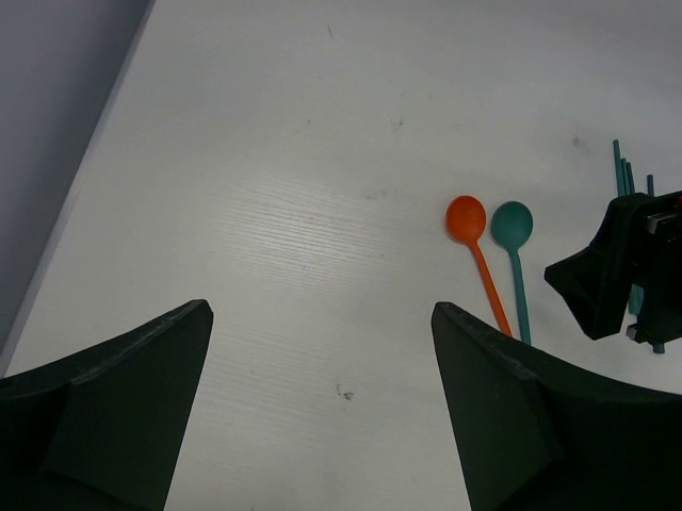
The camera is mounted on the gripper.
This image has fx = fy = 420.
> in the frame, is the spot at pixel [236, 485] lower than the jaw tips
Yes
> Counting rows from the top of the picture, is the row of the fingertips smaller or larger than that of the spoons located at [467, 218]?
Larger
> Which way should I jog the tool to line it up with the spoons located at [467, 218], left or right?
Right
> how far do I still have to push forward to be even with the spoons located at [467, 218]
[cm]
20cm
